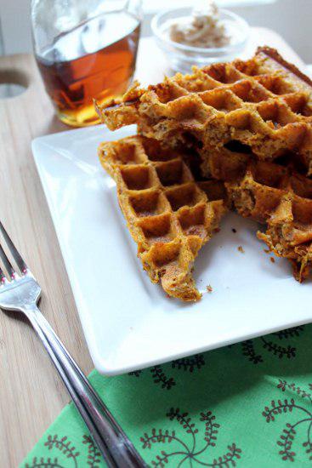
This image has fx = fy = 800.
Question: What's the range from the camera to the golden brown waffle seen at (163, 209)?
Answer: roughly 0.498m

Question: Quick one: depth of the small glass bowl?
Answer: roughly 0.647m

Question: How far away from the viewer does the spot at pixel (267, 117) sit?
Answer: roughly 0.503m

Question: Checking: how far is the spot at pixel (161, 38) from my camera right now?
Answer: roughly 0.658m

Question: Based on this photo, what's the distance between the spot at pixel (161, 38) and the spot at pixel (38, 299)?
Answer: roughly 0.276m

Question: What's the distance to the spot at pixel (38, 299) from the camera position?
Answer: roughly 0.483m

